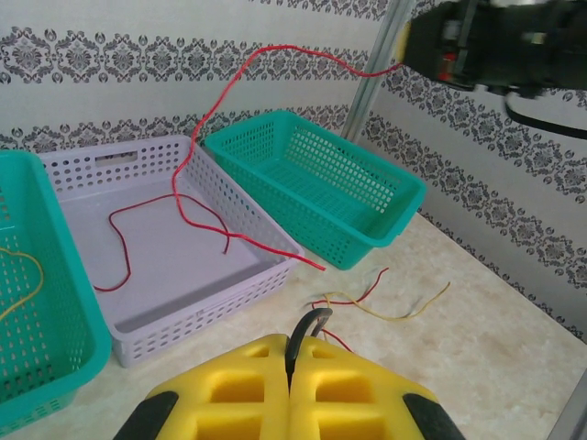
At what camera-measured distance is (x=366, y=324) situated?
52.8 centimetres

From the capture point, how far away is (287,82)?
753mm

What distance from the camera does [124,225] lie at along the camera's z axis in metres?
0.55

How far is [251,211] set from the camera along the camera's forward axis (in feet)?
1.79

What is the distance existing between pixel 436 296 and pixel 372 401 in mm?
601

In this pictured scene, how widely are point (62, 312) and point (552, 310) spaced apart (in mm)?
832

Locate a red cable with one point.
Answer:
[193, 137]

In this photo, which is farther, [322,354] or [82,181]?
[82,181]

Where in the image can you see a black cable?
(310, 323)

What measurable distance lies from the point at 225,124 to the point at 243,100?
0.06 meters

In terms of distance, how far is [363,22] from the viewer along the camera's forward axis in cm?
77.0

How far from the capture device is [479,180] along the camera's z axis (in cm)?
75.7

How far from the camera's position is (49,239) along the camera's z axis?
0.40 metres

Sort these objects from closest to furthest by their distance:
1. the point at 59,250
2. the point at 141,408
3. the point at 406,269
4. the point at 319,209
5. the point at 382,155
the point at 141,408, the point at 59,250, the point at 319,209, the point at 406,269, the point at 382,155

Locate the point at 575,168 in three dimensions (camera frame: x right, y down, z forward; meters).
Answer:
(0.505, -0.096, 0.625)

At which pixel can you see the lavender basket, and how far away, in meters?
(92, 170), 0.560 meters

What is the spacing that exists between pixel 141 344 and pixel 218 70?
1.575 feet

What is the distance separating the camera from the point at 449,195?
815 mm

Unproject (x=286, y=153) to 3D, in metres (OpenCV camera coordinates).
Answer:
(-0.002, -0.155, 0.805)

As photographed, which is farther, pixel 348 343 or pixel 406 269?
pixel 406 269
